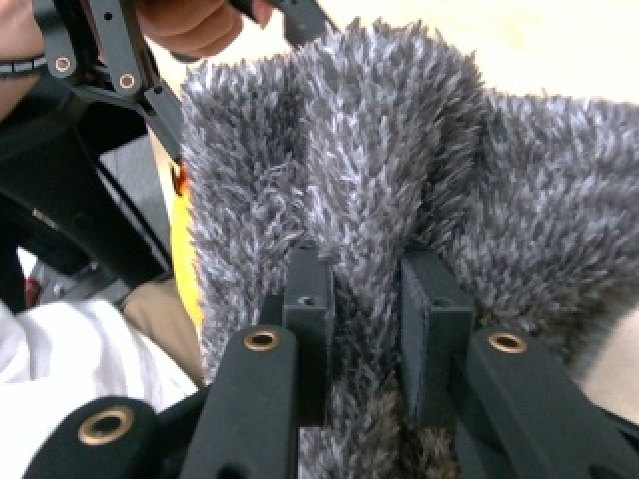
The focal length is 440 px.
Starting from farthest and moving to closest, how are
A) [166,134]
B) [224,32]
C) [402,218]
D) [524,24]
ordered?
[524,24] > [224,32] > [166,134] > [402,218]

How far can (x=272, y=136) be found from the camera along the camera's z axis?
0.281 feet

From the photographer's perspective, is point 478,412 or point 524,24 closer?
point 478,412

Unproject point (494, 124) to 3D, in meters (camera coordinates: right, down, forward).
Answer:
(0.035, -0.023, 0.088)

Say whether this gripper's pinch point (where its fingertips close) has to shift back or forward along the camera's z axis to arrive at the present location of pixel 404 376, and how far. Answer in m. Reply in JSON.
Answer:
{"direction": "back", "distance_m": 0.026}

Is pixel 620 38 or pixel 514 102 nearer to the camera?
pixel 514 102

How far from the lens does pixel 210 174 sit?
8.8cm

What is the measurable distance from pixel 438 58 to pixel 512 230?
1.43 inches

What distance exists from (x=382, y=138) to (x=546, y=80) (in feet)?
0.646

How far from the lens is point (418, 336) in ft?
0.247

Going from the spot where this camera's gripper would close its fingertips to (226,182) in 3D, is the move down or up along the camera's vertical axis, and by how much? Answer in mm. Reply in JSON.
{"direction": "up", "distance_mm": 18}

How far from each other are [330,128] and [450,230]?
0.033 meters

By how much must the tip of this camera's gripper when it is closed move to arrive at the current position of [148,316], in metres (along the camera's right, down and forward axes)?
(-0.148, 0.057, 0.244)

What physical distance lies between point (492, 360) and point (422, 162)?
37 mm

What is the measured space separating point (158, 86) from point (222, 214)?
8.4 cm

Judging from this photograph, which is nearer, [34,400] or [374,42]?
[374,42]

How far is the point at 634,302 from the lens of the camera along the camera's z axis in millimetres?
92

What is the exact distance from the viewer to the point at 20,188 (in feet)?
1.312

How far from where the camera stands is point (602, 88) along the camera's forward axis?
0.213 metres

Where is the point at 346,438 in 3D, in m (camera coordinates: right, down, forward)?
(0.006, 0.041, 0.090)

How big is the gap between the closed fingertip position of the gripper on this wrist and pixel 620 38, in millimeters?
216

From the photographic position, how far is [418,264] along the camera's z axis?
83mm

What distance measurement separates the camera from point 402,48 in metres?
0.078

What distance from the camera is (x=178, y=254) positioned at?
272 mm

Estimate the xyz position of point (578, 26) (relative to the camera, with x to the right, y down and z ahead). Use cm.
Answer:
(14.4, -11.8, 24.0)

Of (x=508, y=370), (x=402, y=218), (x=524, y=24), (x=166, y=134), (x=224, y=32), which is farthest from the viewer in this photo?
(x=524, y=24)

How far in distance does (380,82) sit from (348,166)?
1.6 centimetres
